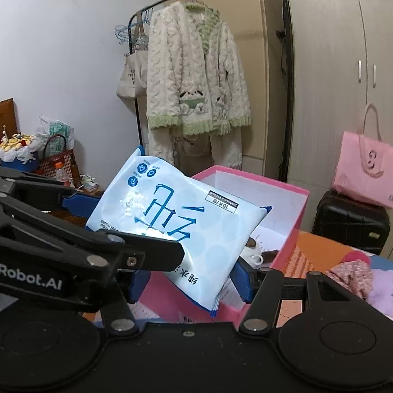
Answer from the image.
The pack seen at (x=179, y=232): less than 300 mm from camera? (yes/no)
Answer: yes
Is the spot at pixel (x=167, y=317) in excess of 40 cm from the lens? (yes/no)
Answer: no
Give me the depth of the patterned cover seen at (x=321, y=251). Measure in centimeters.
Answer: 38.5
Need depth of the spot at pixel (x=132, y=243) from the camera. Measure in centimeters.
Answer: 9.7
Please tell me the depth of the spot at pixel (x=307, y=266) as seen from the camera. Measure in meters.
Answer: 0.351
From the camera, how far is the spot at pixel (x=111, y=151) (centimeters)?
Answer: 136.9
